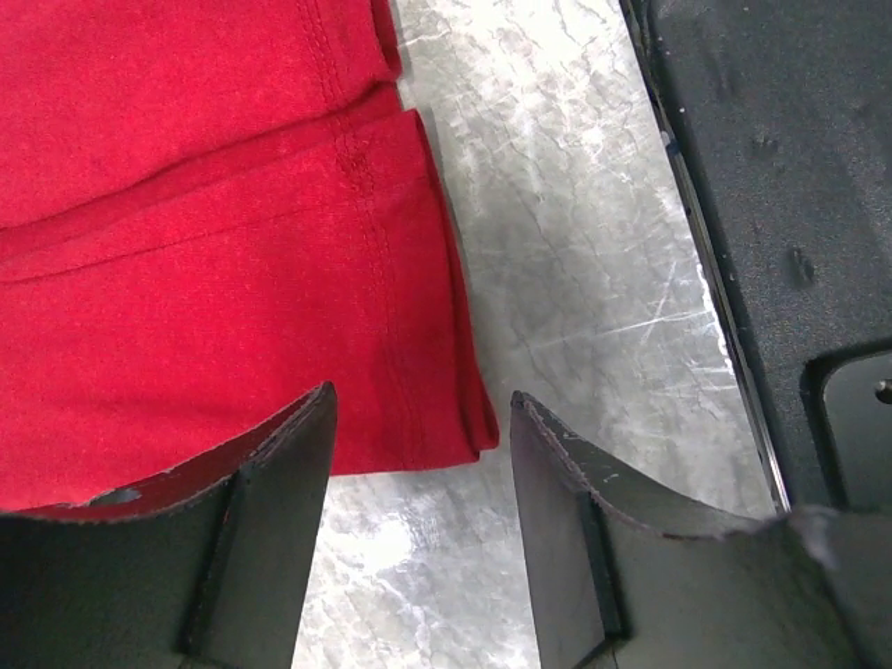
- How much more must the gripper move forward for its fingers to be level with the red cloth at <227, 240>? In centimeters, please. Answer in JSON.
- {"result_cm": 6.7}
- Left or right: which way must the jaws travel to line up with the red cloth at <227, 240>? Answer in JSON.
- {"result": "left"}
